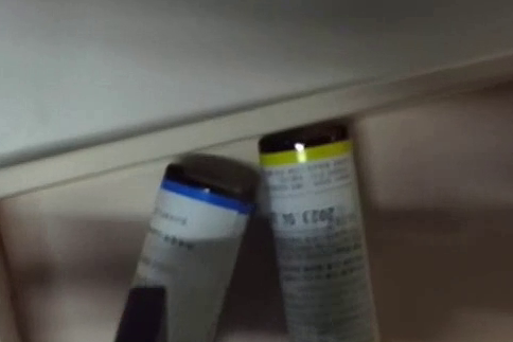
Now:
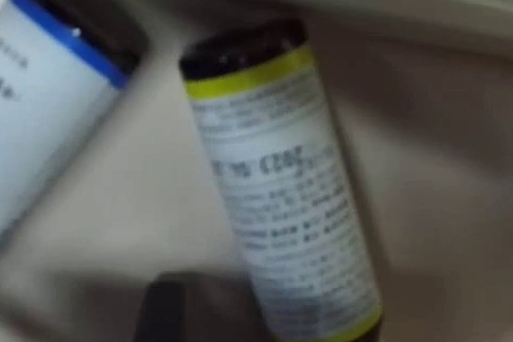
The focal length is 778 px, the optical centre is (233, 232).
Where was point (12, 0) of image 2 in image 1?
[163, 187]
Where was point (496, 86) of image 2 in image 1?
[493, 111]
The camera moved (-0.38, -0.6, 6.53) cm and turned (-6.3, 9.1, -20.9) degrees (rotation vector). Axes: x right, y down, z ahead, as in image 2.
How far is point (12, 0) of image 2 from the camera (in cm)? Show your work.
Same point in image 1: (163, 187)
Lens distortion: small
With the camera's turn undone = (163, 187) rotated by (6.3, -9.1, 20.9) degrees = (74, 54)
Disparity in x = 74 - 12 = 62 px
Pixels from centre = 74 - 233 = -159 px
Depth = (focal length * move right - pixels from centre * move ahead) / disparity = (778 * (-0.38) - (-159) * 6.53) / 62 = (-295.64 - (-1038.27)) / 62 = 742.63 / 62 = 12.0 cm
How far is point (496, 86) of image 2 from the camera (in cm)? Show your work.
Same point in image 1: (493, 111)
Lens distortion: small
With the camera's turn undone = (493, 111) rotated by (6.3, -9.1, 20.9) degrees = (407, 108)
Disparity in x = 407 - 496 = -89 px
Pixels from centre = 407 - 233 = 174 px
Depth = (focal length * move right - pixels from centre * move ahead) / disparity = (778 * (-0.38) - 174 * 6.53) / (-89) = (-295.64 - 1136.22) / (-89) = -1431.86 / (-89) = 16.1 cm
